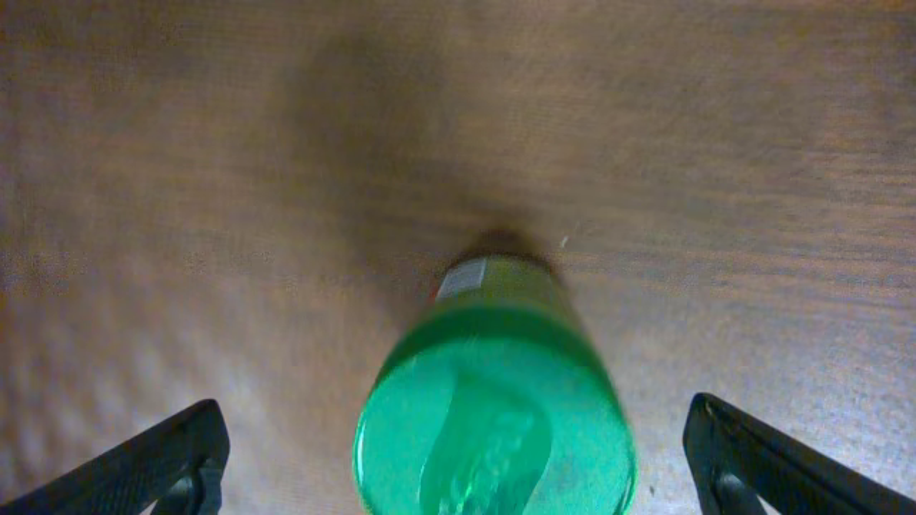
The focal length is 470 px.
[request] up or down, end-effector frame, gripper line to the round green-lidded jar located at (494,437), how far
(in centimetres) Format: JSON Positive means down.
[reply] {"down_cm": 0.9}
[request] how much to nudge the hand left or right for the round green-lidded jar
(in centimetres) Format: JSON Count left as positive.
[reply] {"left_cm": -0.9}
